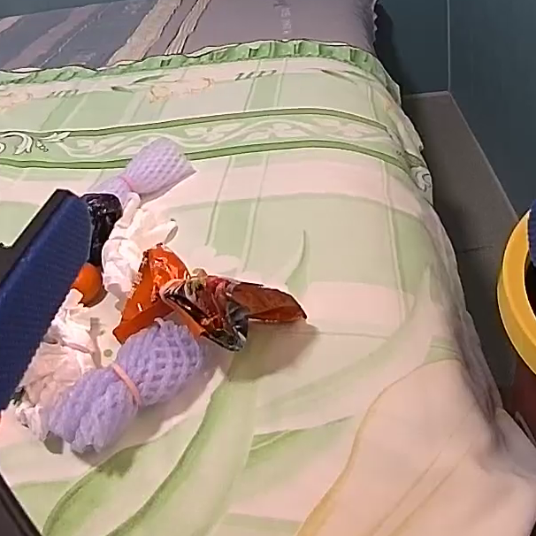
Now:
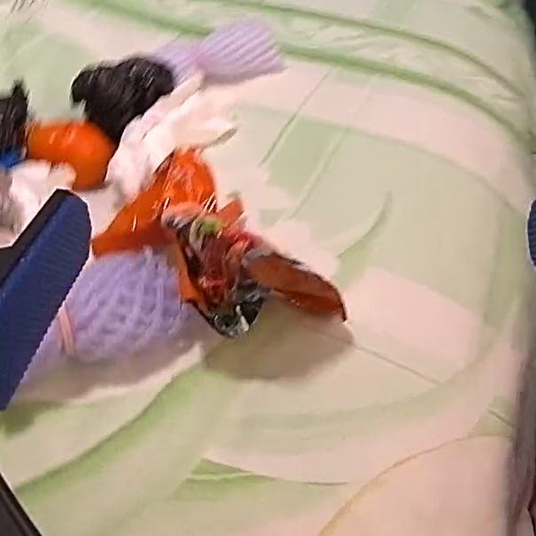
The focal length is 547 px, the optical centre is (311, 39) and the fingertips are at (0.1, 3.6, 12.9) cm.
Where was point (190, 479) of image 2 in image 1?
[252, 451]
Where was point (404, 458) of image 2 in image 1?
[383, 390]
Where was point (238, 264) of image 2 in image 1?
[224, 297]
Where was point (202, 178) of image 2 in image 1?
[173, 261]
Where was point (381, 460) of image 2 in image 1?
[369, 395]
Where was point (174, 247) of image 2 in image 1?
[176, 309]
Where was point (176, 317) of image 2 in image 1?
[196, 355]
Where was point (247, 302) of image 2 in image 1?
[239, 322]
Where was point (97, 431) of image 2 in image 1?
[178, 448]
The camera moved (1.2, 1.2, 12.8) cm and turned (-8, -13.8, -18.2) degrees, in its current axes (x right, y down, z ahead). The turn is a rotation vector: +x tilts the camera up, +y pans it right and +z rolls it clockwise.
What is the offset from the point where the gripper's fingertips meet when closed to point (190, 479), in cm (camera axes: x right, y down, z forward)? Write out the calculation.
Same point in image 1: (252, 451)
Lens distortion: too large to triangulate
Estimated depth ≈ 16.7 cm
Right of the camera ≈ -5.0 cm
Down from the camera ≈ 18.3 cm
From the fingertips = (right, down, depth) - fingertips = (-5.0, 18.3, 16.7) - (0.1, 3.6, 12.9) = (-5.1, 14.7, 3.8) cm
Between the fingers? no
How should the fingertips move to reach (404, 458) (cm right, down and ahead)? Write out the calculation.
Same point in image 1: (383, 390)
Lens distortion: too large to triangulate
Estimated depth ≈ 18.9 cm
Right of the camera ≈ 4.2 cm
Down from the camera ≈ 18.9 cm
From the fingertips = (right, down, depth) - fingertips = (4.2, 18.9, 18.9) - (0.1, 3.6, 12.9) = (4.1, 15.3, 6.0) cm
Between the fingers? no
